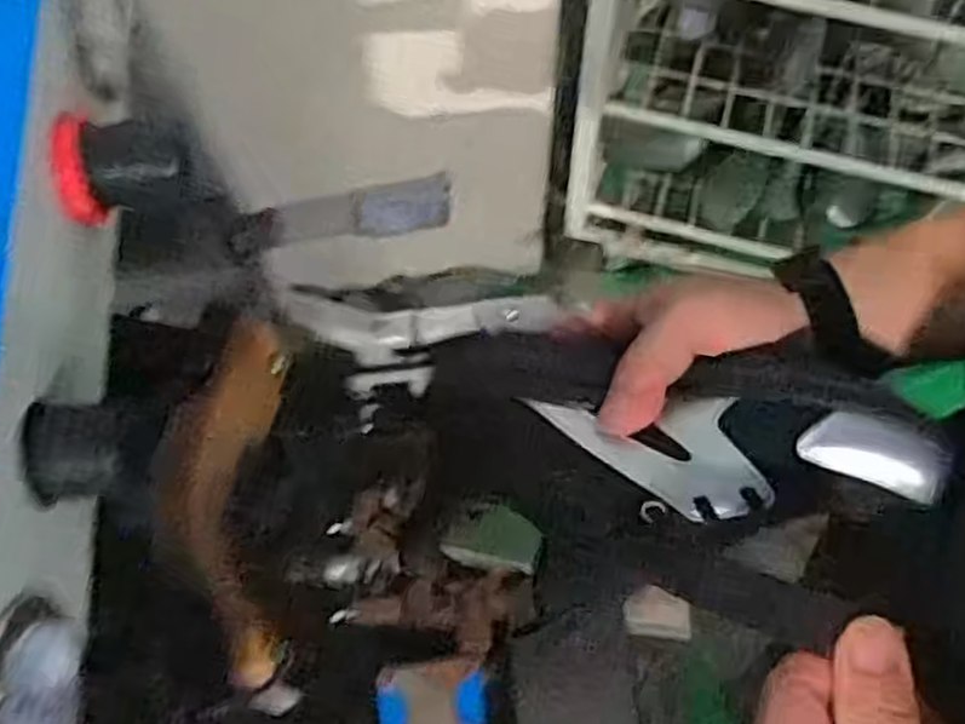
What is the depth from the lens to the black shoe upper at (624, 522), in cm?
41.1
